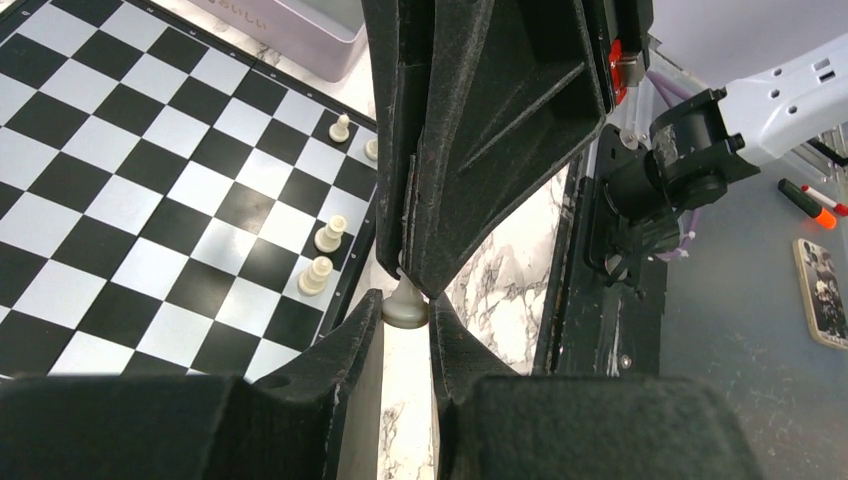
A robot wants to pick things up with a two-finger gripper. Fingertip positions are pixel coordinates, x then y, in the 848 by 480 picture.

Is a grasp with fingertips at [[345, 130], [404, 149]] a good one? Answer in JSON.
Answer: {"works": false, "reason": "finger_hits_object"}

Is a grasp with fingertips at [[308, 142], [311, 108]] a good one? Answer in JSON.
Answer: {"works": false, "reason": "misses"}

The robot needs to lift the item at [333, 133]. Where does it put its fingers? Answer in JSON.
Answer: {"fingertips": [[324, 148], [353, 119]]}

